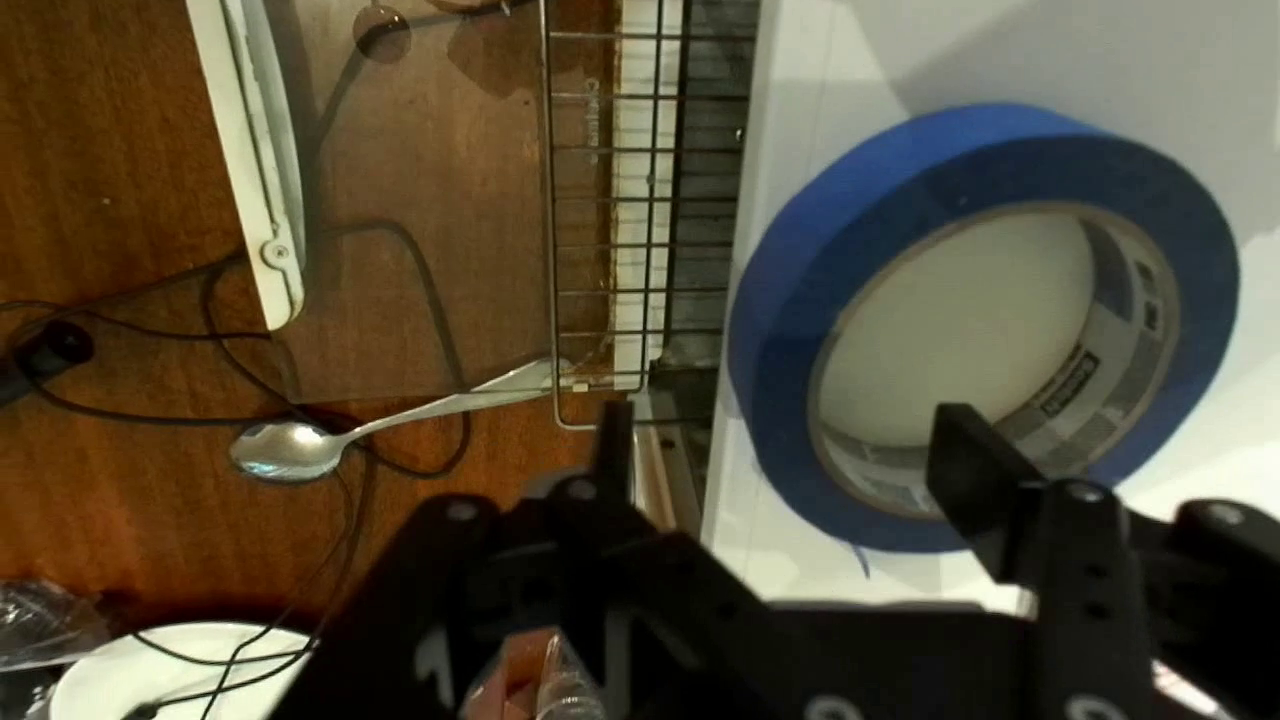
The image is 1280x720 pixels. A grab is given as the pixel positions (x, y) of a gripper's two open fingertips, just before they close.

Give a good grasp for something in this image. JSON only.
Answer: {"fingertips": [[948, 342], [1164, 126]]}

